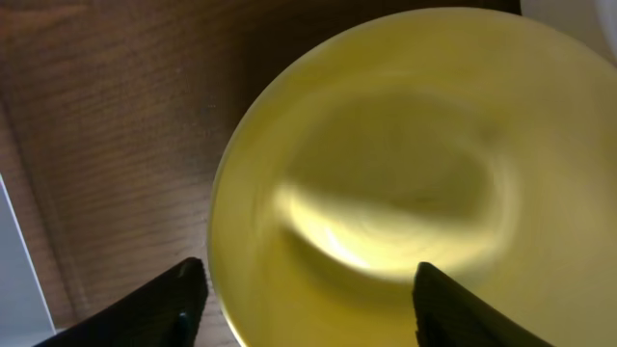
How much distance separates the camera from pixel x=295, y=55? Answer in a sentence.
Its depth is about 4.7 in.

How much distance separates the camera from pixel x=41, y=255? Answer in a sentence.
Its depth is about 5.6 in.

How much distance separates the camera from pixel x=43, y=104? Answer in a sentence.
Its depth is about 5.1 in.

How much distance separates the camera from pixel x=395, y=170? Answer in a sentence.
Its depth is about 4.8 in.

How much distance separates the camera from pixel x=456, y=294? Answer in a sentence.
Its depth is about 3.1 in.

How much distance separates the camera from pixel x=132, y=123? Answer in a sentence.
Its depth is about 5.1 in.

